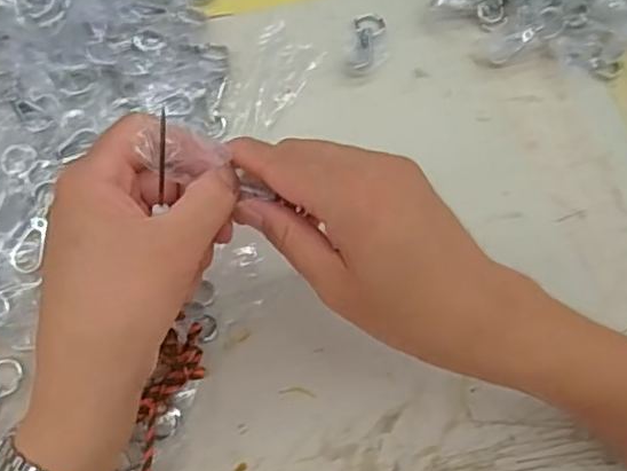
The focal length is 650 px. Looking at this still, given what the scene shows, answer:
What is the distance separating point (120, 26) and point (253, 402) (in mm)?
267

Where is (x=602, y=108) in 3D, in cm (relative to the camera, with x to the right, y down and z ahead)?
(21.4, -9.4, 48.6)

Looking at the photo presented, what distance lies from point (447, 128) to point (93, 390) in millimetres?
304

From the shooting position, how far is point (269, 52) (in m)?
0.480

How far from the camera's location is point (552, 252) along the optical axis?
43.5cm

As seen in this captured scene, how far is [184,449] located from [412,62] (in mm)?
314

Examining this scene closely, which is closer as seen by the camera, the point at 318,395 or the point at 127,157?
the point at 127,157

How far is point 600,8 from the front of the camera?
1.604 feet

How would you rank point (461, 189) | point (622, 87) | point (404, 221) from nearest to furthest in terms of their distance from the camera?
point (404, 221), point (461, 189), point (622, 87)

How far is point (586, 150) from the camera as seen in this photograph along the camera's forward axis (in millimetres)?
467

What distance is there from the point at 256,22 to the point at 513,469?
0.357 metres

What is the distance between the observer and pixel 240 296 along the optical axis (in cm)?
40.5

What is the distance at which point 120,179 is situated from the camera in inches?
12.25

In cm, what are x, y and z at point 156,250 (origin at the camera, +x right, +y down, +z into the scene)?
(-7.0, 0.7, 29.0)

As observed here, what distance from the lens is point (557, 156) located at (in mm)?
466

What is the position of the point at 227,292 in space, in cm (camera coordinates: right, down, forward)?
(-5.4, 3.6, 40.5)

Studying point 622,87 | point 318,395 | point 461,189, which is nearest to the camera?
point 318,395

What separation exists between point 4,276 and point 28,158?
0.238 feet

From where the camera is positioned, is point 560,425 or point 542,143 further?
point 542,143

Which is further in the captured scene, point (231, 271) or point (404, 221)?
point (231, 271)

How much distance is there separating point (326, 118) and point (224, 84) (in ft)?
0.253

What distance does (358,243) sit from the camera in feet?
0.964

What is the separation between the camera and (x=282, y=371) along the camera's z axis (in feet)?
1.282
